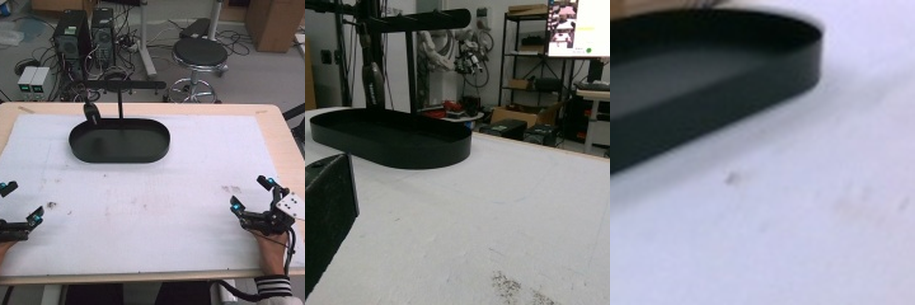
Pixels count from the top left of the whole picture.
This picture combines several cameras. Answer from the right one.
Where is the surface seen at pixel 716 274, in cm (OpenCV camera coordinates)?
(-1.8, 4.4, 23.4)

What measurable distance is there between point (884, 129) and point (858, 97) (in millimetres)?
49

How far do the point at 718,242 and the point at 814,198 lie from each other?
56mm

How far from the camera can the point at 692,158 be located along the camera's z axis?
322 millimetres

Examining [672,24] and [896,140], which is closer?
[896,140]

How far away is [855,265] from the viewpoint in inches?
9.68

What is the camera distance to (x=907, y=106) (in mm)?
397

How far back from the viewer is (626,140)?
29.8 cm

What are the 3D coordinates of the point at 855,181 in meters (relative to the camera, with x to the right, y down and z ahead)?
(0.040, 0.013, 0.306)

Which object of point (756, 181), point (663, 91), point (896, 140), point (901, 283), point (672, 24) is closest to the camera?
point (901, 283)

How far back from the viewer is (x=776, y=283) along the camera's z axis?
9.15 inches

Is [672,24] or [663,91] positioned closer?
[663,91]

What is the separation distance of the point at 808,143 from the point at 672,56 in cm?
17.5

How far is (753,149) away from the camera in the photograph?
335mm

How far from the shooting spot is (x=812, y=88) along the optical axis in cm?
41.9

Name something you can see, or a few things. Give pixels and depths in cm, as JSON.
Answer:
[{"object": "tray", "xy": [614, 94], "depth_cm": 39.9}]

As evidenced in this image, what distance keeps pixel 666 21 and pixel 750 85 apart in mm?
161

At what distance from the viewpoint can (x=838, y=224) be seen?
0.27 meters
